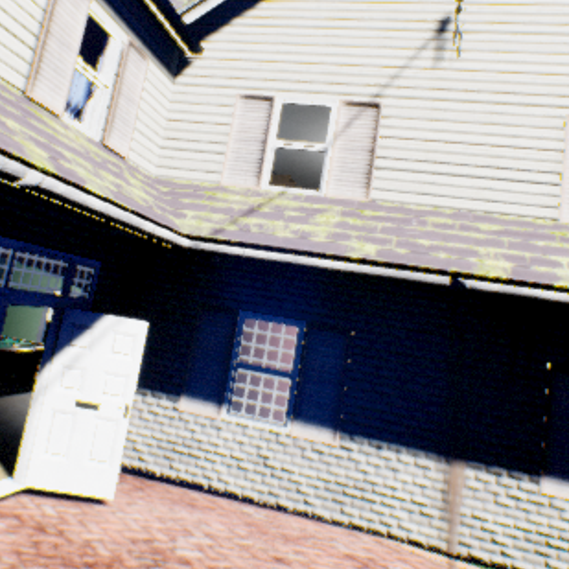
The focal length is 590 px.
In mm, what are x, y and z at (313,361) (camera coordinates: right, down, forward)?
(399, 1052, 8886)

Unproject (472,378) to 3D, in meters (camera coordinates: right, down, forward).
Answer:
(2.52, 1.20, 8.45)

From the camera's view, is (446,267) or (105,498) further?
(105,498)

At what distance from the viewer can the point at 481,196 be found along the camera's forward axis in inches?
339

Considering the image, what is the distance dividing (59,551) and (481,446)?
209 inches

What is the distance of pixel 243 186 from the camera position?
9.32 m

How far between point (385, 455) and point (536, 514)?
1939 mm

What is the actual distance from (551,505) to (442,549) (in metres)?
1.49

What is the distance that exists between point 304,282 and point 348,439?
2.26 meters

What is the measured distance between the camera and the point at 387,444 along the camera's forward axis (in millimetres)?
8617

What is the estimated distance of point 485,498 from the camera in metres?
8.32

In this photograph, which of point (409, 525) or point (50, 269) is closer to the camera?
point (409, 525)

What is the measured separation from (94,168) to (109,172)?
0.52 m

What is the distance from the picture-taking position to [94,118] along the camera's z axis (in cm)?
778

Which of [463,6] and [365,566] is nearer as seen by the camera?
[365,566]

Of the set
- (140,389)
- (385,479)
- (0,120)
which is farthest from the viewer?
(140,389)

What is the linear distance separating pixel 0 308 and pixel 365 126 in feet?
18.9

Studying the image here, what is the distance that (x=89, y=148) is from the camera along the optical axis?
7.04 m

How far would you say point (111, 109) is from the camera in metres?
7.83

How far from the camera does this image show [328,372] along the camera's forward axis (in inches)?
347

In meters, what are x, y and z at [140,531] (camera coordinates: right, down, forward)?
(-1.68, 2.76, 7.20)

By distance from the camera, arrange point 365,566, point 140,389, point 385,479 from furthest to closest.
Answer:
point 140,389 > point 385,479 > point 365,566

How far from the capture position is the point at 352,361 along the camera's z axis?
879 centimetres
